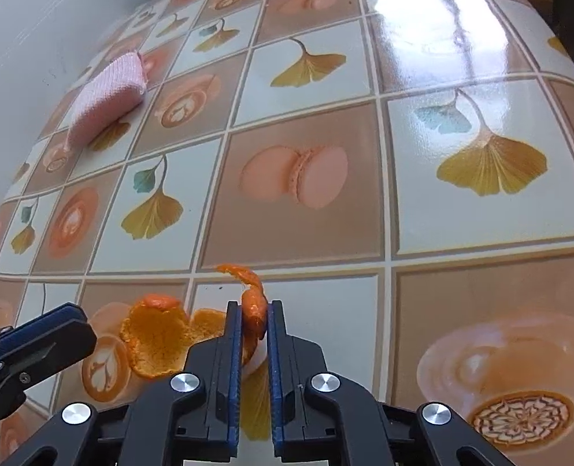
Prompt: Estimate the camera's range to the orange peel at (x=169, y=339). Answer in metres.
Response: 0.141 m.

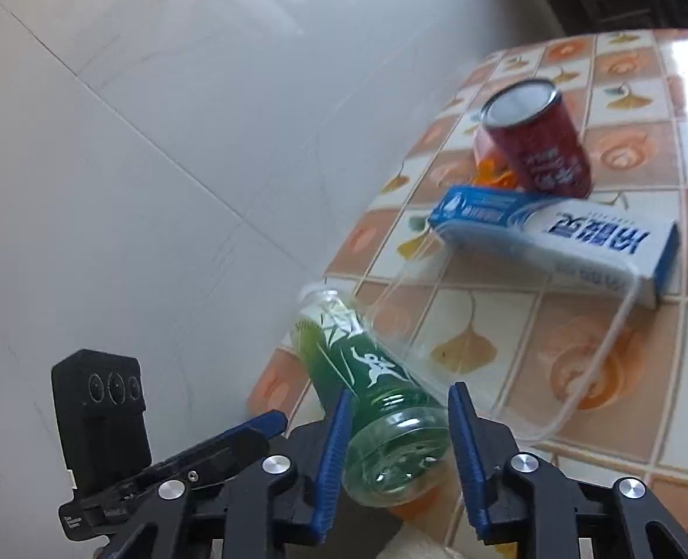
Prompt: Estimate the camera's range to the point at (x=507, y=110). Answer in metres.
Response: 0.205 m.

